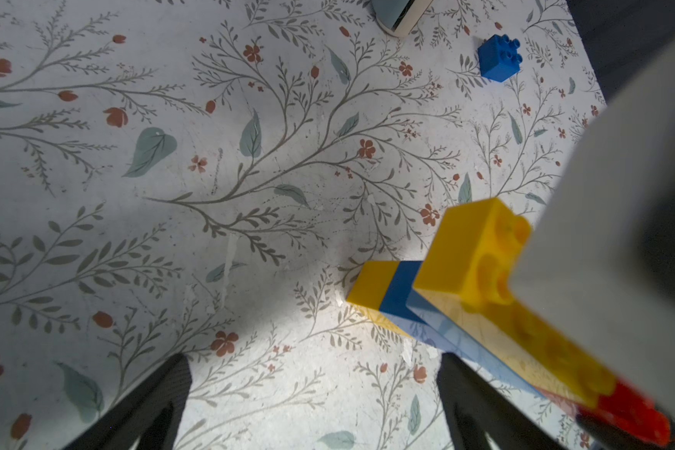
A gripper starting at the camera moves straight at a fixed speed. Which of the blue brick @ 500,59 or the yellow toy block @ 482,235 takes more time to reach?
the blue brick

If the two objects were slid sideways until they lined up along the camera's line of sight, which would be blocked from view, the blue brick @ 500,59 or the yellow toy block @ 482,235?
the blue brick

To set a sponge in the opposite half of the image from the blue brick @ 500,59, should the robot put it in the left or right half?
left

